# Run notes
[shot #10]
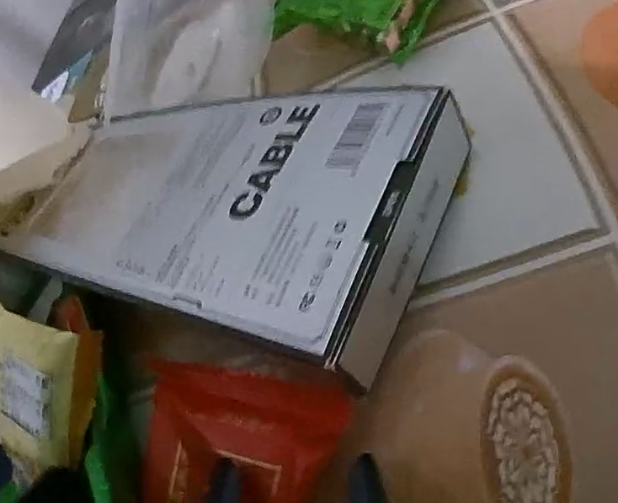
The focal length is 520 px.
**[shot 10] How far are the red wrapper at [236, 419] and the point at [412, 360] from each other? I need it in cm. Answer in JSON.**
{"estimate_cm": 5}

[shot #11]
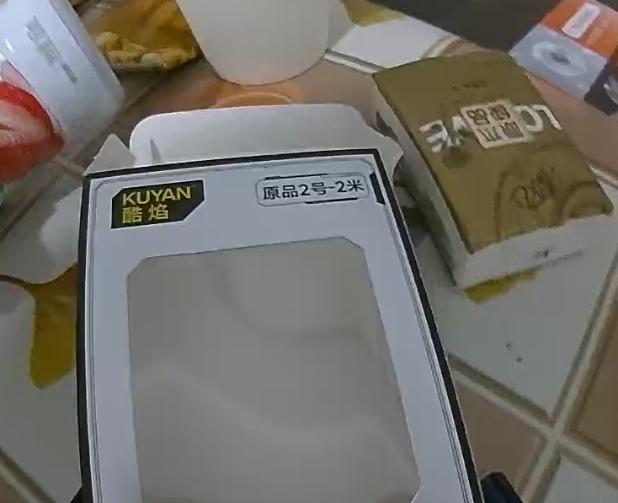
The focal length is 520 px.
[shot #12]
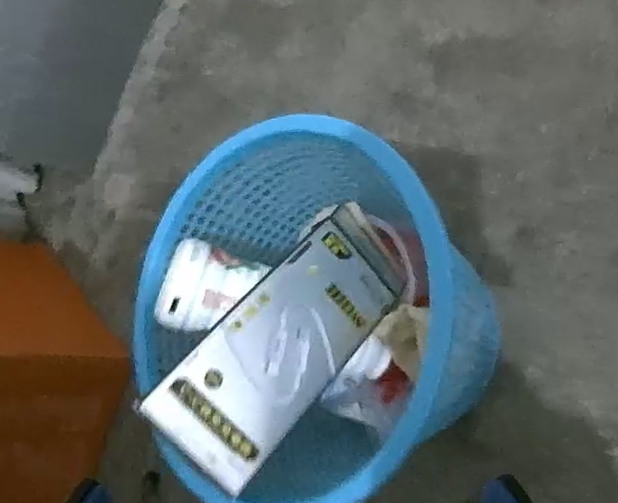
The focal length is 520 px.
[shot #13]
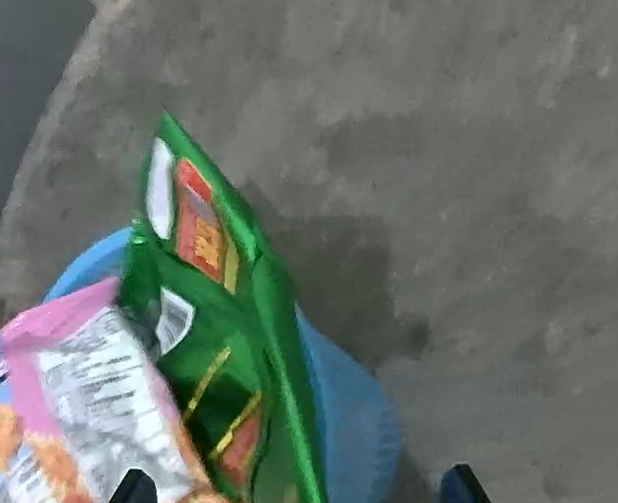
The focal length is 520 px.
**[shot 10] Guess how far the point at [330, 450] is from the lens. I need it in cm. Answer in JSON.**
{"estimate_cm": 11}

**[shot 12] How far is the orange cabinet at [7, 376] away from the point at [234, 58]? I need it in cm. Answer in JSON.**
{"estimate_cm": 54}

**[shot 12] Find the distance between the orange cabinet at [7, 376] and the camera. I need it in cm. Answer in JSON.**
{"estimate_cm": 56}

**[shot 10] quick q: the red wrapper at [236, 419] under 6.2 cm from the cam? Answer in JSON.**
{"estimate": false}

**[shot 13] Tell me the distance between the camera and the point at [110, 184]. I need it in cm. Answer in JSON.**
{"estimate_cm": 69}

